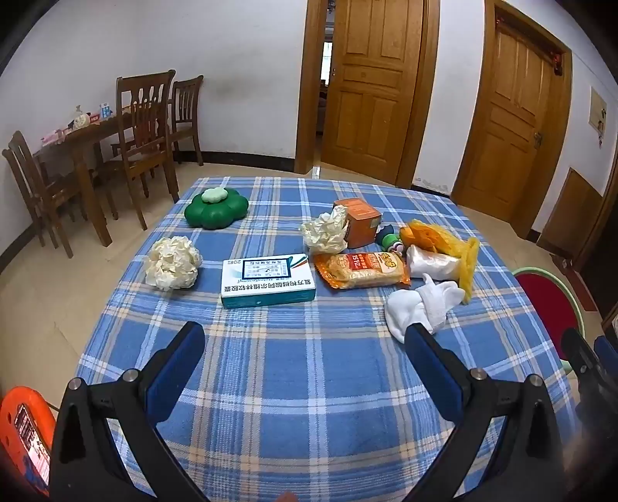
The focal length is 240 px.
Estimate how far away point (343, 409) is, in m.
0.150
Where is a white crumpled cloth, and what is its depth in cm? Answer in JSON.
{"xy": [421, 305], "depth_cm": 19.2}
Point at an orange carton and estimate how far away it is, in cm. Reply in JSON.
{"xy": [357, 222], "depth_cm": 27.4}
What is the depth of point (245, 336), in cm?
19.6
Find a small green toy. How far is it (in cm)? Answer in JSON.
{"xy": [390, 241], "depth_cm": 29.1}
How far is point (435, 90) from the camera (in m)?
1.211
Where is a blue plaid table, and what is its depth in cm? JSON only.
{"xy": [309, 367], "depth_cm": 17.8}
